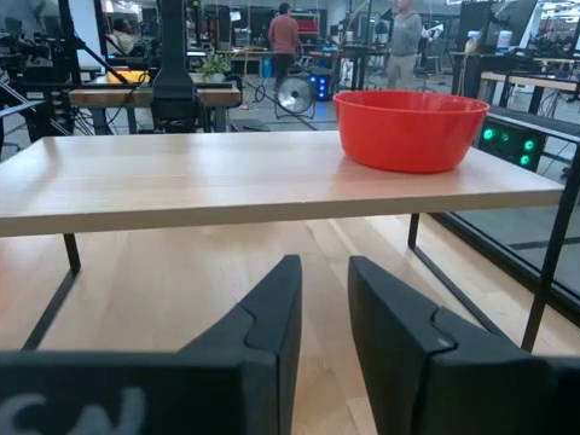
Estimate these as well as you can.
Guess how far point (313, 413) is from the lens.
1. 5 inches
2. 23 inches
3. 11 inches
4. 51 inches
3.
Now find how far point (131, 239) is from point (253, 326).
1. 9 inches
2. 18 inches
2.
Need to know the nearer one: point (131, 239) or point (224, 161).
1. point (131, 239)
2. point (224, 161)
2.
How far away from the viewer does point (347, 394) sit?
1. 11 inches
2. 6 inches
1.
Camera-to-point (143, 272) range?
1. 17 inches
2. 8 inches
1.
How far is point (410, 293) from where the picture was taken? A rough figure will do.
3 inches.
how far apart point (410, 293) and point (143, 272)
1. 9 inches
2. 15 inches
2.
